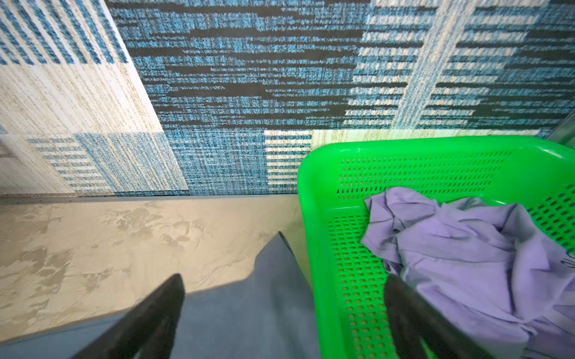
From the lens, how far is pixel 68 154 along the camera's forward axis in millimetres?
304

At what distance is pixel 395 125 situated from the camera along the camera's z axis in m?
0.283

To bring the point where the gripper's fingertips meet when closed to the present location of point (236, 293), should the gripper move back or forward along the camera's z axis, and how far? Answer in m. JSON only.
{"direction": "forward", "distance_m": 0.148}

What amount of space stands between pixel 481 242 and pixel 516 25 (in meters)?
0.219

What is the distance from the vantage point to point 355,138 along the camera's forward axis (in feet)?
0.971

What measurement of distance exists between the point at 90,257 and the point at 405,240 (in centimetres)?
40.6

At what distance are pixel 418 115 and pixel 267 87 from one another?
0.672 ft

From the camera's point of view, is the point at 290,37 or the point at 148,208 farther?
the point at 148,208

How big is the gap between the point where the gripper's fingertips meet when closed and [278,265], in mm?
179

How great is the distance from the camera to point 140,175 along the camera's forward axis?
33.5 centimetres

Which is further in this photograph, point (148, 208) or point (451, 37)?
point (148, 208)

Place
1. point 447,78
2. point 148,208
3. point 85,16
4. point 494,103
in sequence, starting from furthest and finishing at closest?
point 148,208
point 494,103
point 447,78
point 85,16

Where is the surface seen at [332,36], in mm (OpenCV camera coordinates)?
(50, -139, 211)

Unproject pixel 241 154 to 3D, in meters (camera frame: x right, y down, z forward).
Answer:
(-0.066, -0.033, 0.313)

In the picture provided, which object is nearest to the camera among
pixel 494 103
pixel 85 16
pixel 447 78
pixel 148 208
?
pixel 85 16

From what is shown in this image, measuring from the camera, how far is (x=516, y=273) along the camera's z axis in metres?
0.204

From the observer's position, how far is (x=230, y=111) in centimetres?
26.6

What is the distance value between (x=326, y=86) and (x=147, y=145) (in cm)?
26.5

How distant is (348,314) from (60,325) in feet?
1.035

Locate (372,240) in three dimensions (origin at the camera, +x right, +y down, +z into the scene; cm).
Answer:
(11.7, 7.9, 26.7)

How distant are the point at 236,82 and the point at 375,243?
0.847 feet

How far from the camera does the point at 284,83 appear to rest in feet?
0.797

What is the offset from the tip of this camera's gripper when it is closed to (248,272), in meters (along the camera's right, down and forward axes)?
(-0.044, 0.063, 0.163)

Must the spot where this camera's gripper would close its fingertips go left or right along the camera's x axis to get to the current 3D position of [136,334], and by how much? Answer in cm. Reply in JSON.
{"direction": "left", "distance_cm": 4.7}

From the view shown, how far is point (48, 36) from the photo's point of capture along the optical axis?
208 mm

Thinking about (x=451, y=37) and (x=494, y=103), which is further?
(x=494, y=103)

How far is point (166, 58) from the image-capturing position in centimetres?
22.3
